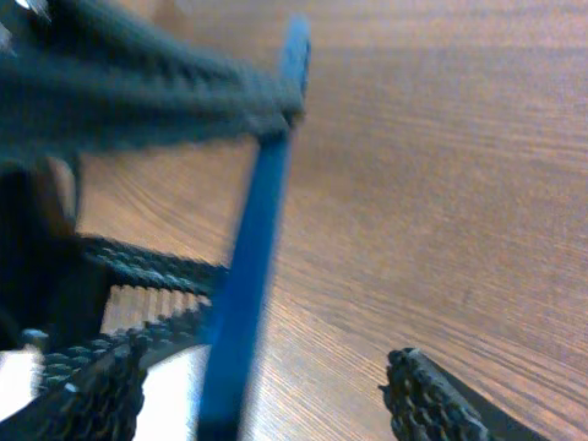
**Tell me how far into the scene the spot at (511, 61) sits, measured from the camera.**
0.338 m, roughly.

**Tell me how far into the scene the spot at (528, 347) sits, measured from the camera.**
0.243 m, roughly.

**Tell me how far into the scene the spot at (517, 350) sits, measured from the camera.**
0.245 m, roughly.

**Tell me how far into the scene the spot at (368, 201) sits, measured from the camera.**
0.342 m, roughly.

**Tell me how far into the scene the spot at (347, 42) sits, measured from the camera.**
0.450 m, roughly.

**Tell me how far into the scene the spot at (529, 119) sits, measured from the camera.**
0.308 m, roughly.

